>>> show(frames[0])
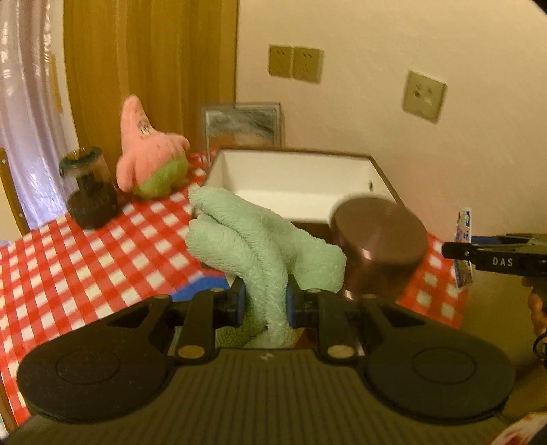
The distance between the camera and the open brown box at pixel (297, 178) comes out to 22.8in.
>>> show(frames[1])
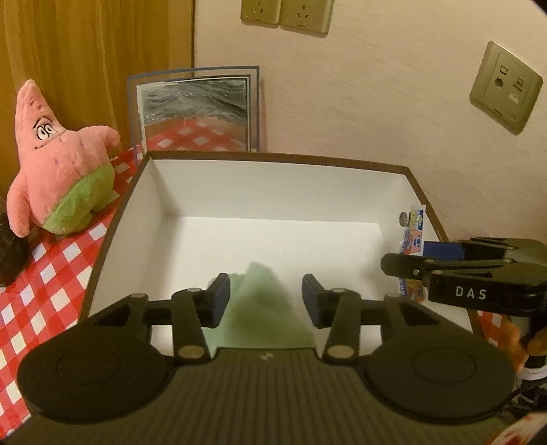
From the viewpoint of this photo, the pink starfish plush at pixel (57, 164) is 9.8in away.
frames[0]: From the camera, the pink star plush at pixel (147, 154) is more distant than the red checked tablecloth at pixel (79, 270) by 4.4in.
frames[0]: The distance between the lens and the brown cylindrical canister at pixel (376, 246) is 8.2in.
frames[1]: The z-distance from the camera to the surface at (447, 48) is 7.8in.
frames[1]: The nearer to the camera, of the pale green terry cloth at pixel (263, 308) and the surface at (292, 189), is the pale green terry cloth at pixel (263, 308).
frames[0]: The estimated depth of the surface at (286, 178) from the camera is 22.8in.
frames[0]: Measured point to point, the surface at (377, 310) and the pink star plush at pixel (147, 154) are 21.3in apart.
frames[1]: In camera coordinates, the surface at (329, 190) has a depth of 13.1in.
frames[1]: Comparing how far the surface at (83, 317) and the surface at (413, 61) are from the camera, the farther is the surface at (413, 61).
